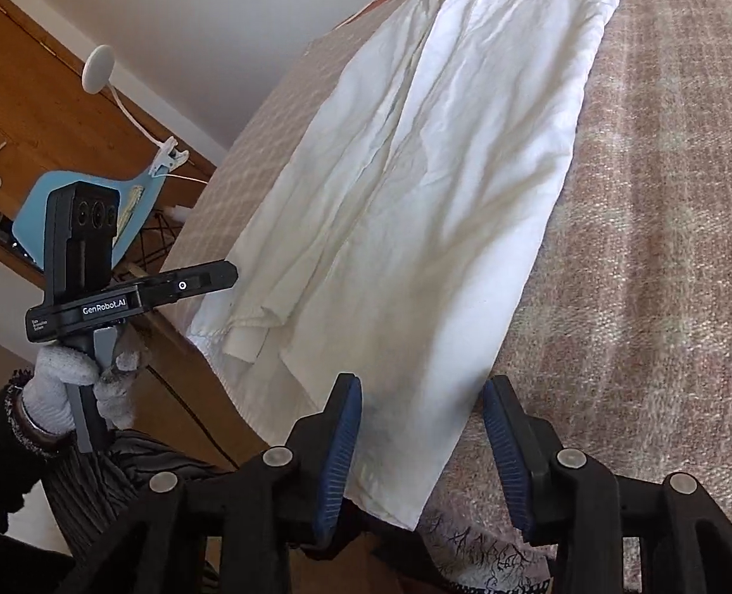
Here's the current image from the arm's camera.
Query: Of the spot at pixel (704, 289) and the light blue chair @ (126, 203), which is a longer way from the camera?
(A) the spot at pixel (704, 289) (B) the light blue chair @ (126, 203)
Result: B
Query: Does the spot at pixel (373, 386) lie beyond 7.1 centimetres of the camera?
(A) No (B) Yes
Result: B
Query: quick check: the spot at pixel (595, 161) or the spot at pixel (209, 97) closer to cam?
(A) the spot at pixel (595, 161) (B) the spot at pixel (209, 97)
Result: A
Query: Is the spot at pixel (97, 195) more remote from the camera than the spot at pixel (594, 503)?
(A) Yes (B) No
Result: A
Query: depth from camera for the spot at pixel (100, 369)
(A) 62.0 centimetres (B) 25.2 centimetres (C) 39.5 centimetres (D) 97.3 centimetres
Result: B
